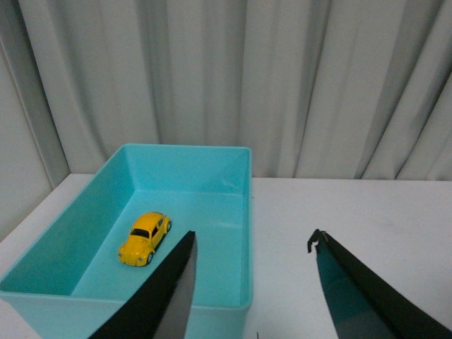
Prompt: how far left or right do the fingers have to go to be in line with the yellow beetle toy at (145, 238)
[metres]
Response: left by 0.123 m

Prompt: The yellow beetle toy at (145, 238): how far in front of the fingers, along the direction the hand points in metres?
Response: 0.223 m

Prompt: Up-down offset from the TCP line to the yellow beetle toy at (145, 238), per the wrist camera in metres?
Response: down by 0.211 m

